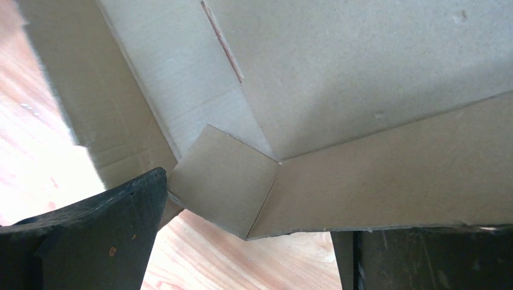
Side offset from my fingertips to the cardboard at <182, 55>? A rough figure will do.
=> left 4 cm
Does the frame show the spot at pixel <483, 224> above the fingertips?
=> no
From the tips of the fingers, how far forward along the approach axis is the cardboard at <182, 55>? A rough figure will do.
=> 7 cm
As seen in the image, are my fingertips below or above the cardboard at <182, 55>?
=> below
